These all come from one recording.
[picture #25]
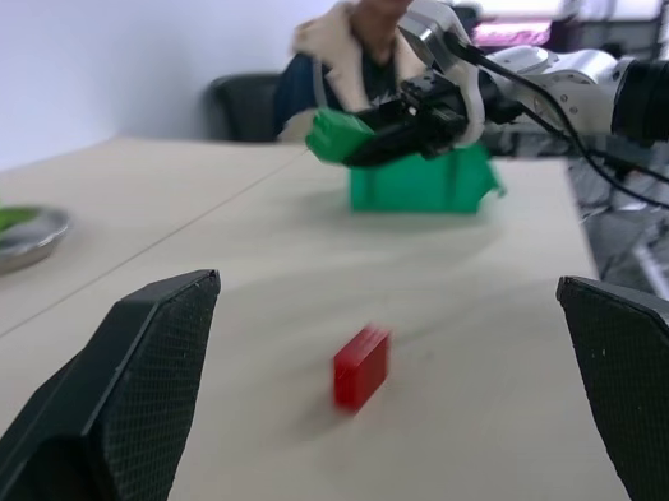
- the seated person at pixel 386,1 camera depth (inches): 36.6
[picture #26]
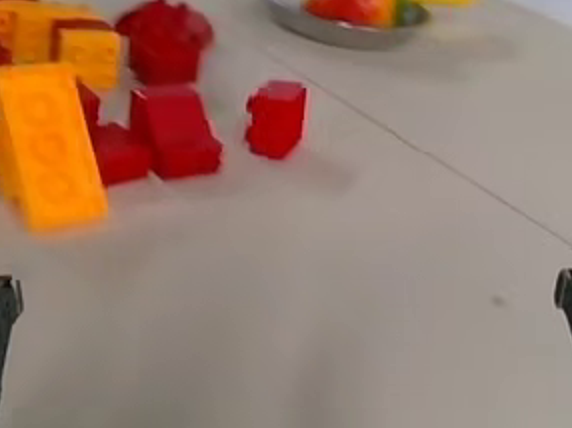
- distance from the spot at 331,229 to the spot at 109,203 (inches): 3.9
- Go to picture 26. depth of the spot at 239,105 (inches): 18.2
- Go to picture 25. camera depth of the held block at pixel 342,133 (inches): 16.4
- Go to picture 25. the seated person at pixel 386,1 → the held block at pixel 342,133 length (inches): 25.1
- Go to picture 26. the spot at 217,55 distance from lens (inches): 20.9
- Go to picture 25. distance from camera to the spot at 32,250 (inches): 18.0
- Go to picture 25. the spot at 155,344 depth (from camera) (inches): 2.8
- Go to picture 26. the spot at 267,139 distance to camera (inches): 16.0
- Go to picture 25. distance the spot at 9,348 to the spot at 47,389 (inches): 13.4
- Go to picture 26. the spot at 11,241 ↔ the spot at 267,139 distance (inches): 5.9
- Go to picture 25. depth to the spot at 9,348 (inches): 13.6
